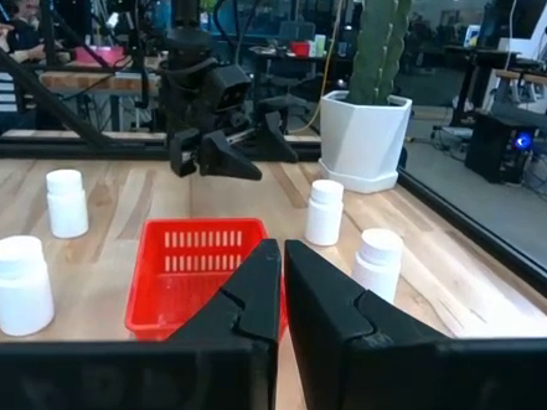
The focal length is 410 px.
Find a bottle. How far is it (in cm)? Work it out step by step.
Pixel: (324, 212)
Opposite edges: (320, 244), (329, 180)
Apparent size = √((329 - 320)² + (244 - 180)²) = 65 px
True size ≈ 7.6 cm
Depth = focal length · true size / apparent size = 410 · 7.6 / 65 = 47.9 cm
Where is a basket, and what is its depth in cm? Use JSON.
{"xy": [195, 250], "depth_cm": 39.9}
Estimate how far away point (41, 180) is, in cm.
60.9
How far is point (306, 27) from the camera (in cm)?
449.3
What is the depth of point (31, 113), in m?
1.73
